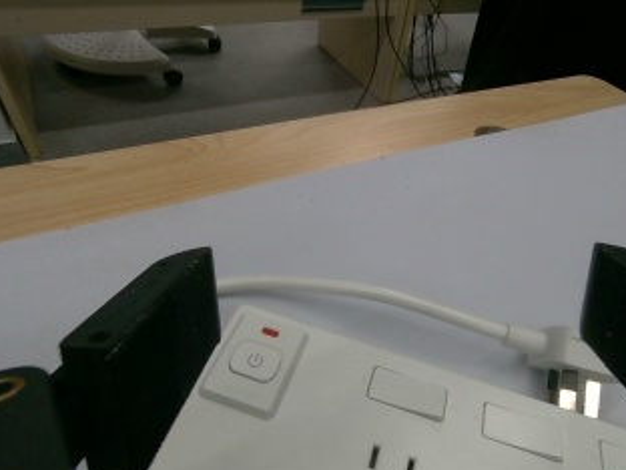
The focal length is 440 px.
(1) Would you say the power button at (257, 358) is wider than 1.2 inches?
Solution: nope
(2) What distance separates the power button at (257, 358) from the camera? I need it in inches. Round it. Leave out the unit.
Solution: 6
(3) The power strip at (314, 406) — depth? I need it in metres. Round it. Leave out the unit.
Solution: 0.16
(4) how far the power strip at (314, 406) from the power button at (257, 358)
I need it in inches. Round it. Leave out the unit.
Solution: 1
